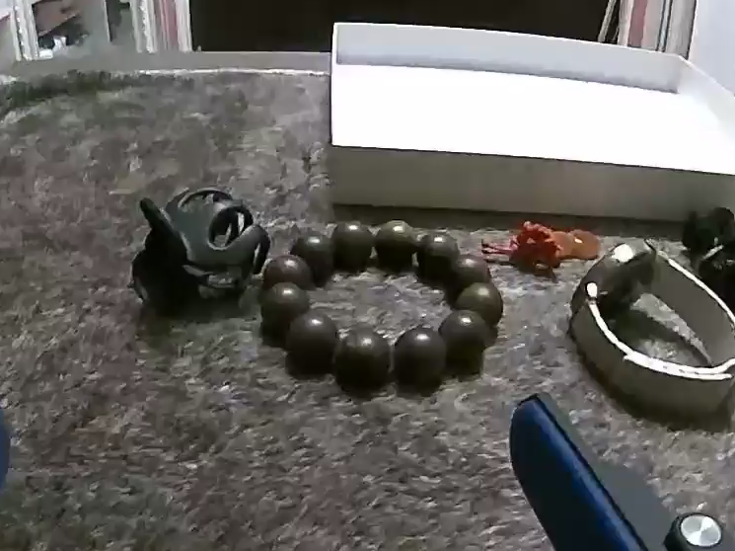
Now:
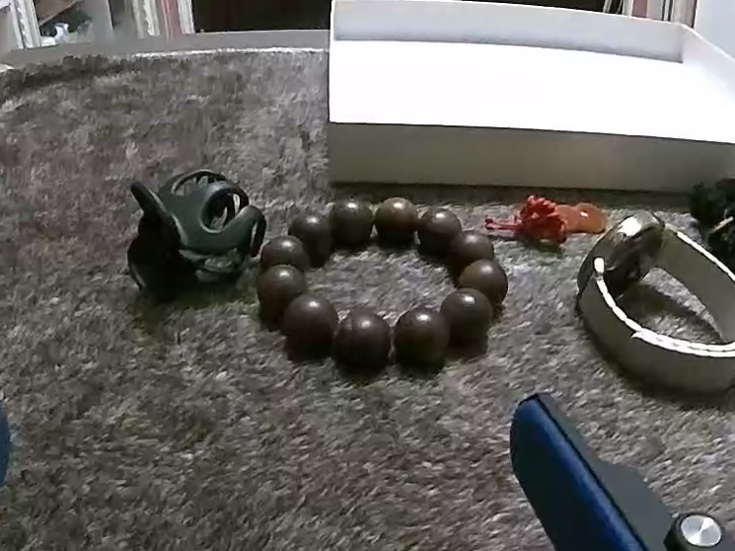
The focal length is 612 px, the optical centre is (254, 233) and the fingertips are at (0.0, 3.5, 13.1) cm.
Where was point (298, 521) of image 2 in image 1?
[300, 530]
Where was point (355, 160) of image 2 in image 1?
[356, 182]
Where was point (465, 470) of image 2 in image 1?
[462, 484]
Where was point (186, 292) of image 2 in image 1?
[189, 307]
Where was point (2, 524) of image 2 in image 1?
[7, 528]
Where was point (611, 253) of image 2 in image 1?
[604, 278]
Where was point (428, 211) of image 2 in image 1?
[427, 235]
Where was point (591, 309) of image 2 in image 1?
[584, 333]
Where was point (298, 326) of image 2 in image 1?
[300, 343]
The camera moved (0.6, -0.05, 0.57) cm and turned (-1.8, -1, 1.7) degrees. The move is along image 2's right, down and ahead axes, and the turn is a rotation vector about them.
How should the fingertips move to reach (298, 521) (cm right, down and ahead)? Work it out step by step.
Match in image 1: (300, 530)
Lens distortion: large, but it mostly cancels out here
Without the rotation = (300, 530) rotated by (1.8, 1, -1.7) degrees = (318, 505)
Disparity in x = 318 - 298 = 20 px
Pixels from centre = 318 - 254 = 64 px
Depth = (focal length * move right - pixels from centre * move ahead) / disparity = (612 * 0.6 - 64 * 0.57) / 20 = (367.2 - 36.48) / 20 = 330.72 / 20 = 16.5 cm
Right of the camera: about 1.3 cm
Down from the camera: about 8.5 cm
From the fingertips = (right, down, depth) - fingertips = (1.3, 8.5, 16.5) - (0.0, 3.5, 13.1) = (1.3, 5.0, 3.4) cm
If I closed now, would that point be between the fingertips? no
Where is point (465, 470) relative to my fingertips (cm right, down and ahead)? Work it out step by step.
Match in image 1: (462, 484)
Lens distortion: too large to triangulate
Estimated depth: about 16.4 cm
Right of the camera: about 6.3 cm
Down from the camera: about 7.0 cm
From the fingertips = (right, down, depth) - fingertips = (6.3, 7.0, 16.4) - (0.0, 3.5, 13.1) = (6.3, 3.5, 3.3) cm
If I closed now, would that point be between the fingertips? no
